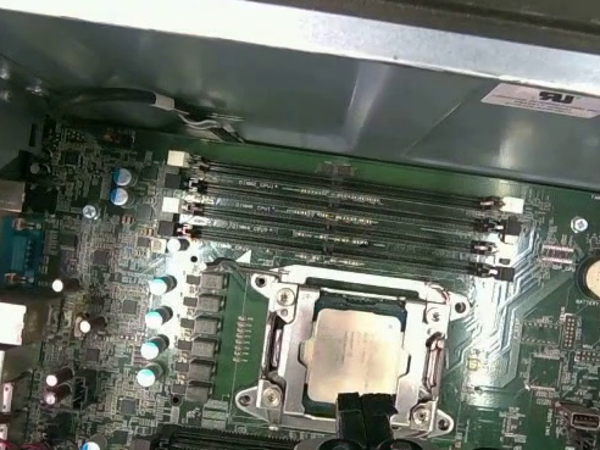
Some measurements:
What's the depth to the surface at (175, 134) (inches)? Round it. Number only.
9

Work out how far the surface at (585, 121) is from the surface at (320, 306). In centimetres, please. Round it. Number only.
13

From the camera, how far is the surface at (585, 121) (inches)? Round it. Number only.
5

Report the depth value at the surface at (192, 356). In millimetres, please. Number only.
226

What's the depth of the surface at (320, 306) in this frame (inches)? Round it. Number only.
9

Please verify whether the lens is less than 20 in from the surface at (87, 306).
Yes

